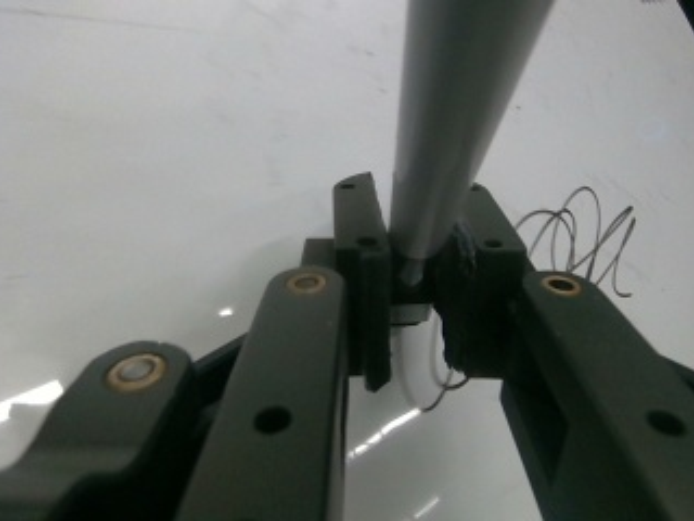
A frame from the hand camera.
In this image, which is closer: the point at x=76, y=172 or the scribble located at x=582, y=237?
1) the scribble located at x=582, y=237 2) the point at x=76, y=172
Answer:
2
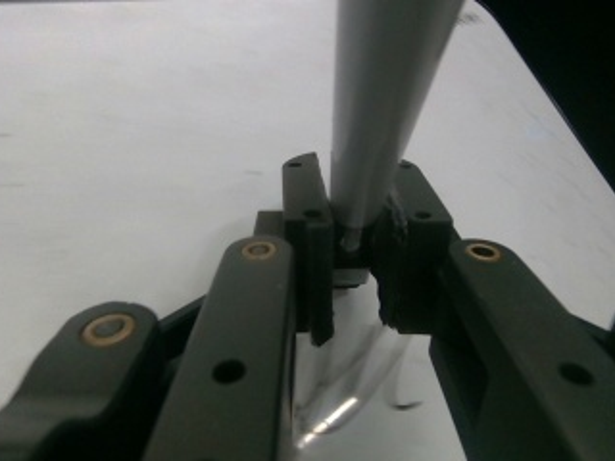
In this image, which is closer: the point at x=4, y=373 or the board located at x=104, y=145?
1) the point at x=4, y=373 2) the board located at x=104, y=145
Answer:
1
